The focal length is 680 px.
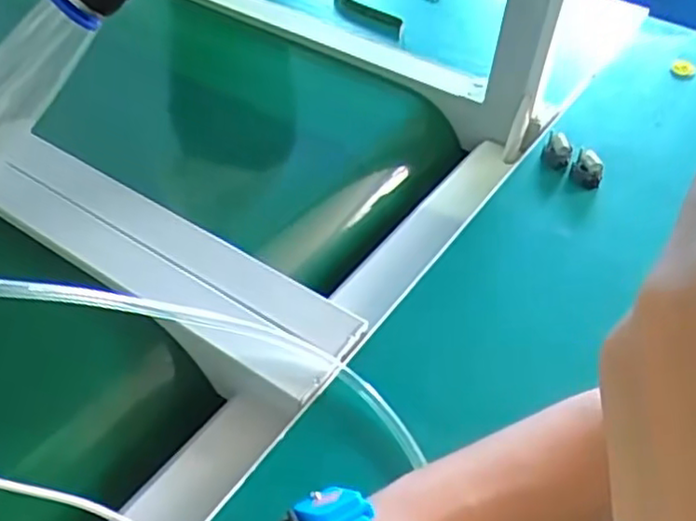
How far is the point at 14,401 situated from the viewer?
0.391 m

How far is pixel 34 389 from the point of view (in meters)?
0.393

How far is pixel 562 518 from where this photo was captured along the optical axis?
33.0 centimetres

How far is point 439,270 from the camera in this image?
20.16 inches

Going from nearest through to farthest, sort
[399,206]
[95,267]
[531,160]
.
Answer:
[95,267]
[531,160]
[399,206]

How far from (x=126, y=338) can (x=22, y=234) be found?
17.8cm

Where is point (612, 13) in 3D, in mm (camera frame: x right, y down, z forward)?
(362, -339, 933)

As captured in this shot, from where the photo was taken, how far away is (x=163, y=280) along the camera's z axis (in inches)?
19.39

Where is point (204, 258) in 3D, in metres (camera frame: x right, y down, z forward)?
(-0.107, -0.002, 0.505)

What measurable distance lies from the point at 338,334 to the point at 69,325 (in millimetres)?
171

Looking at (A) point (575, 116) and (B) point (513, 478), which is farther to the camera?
(A) point (575, 116)

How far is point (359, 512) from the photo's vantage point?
0.998 feet

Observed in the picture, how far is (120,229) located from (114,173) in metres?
1.481

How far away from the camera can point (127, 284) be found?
0.487 metres

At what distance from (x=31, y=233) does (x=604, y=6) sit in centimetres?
77.2

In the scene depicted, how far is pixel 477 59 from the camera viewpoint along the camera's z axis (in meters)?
0.752

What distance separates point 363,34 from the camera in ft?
2.467

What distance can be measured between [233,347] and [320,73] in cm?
40.1

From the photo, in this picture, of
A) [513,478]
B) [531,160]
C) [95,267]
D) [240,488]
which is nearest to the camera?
[513,478]

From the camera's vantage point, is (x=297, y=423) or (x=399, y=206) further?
(x=399, y=206)

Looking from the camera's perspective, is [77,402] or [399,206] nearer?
[77,402]

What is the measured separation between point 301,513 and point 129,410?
0.571ft

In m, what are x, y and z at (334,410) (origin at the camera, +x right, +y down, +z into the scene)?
(-0.009, 0.094, 0.424)
